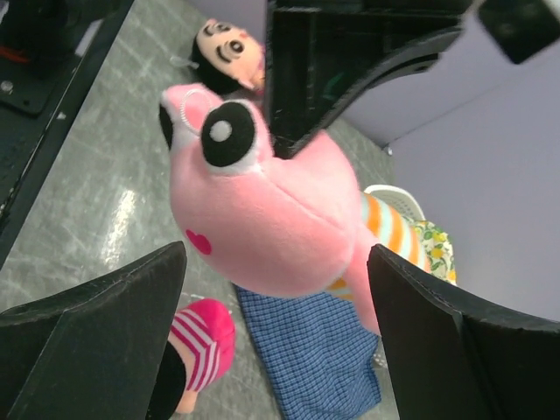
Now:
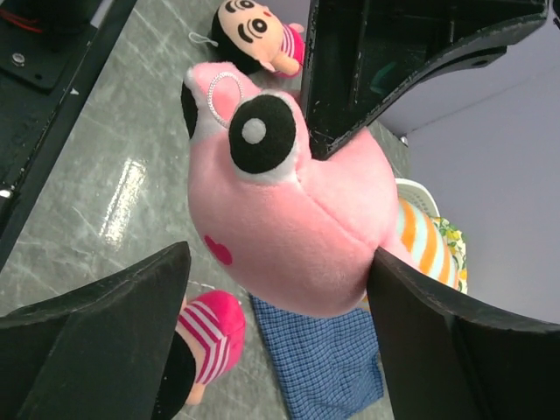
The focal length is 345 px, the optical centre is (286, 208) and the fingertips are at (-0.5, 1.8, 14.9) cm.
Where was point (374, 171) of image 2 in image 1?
[331, 165]
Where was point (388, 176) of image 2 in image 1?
[344, 168]
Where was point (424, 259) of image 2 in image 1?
[392, 243]
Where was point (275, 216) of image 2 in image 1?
[243, 200]
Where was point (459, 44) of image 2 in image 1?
[394, 53]
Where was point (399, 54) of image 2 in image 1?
[346, 65]
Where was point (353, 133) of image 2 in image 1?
[311, 135]
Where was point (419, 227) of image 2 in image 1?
[384, 215]
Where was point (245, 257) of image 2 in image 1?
[221, 242]
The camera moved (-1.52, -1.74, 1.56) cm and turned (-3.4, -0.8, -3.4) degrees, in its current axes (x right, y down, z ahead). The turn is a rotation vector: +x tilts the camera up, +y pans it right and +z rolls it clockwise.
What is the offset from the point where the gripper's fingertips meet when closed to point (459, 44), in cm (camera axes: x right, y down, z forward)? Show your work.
Same point in image 1: (394, 53)
Lens distortion: small
Corrected for the turn = (394, 53) rotated by (3.4, 0.8, 3.4) degrees = (412, 34)
Parallax in x = 412 - 459 = -47 px
Pixels from centre = 412 - 286 = 126 px
Depth = (focal length * move right - pixels from centre * move ahead) / parallax = (345 * (-1.52) - 126 * 1.56) / (-47) = (-524.4 - 196.56) / (-47) = -720.96 / (-47) = 15.3 cm
Right of the camera ~ 7.8 cm
Down from the camera ~ -7.4 cm
From the fingertips = (right, down, depth) - fingertips = (7.8, -7.4, 15.3) - (-0.5, 1.8, 14.9) = (8.3, -9.2, 0.4) cm
Would the fingertips close on that exact spot? no
